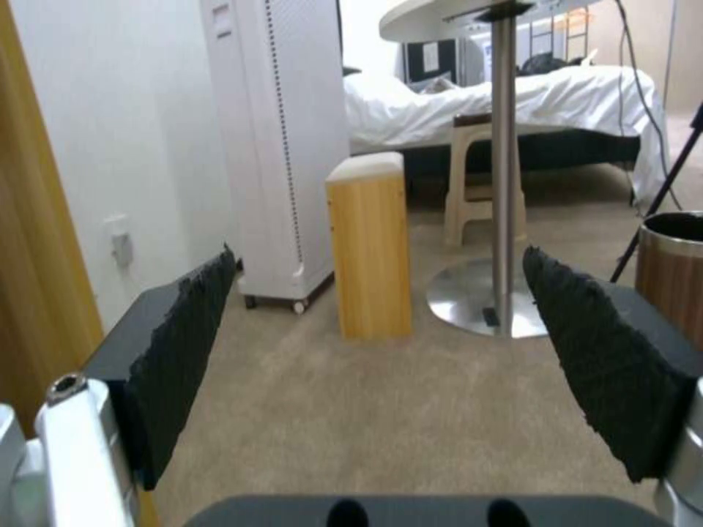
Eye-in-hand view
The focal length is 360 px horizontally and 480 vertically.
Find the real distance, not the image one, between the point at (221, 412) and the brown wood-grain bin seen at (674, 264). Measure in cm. 109.3 cm
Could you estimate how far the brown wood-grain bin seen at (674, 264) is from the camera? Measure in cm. 75.1 cm
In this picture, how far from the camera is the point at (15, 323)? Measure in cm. 59.8 cm
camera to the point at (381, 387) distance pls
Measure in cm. 91.2 cm
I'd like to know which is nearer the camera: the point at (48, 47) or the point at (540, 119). The point at (48, 47)
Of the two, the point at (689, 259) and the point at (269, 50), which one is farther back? The point at (269, 50)
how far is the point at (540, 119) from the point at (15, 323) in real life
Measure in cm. 212.3 cm
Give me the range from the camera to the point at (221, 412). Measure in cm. 93.2 cm
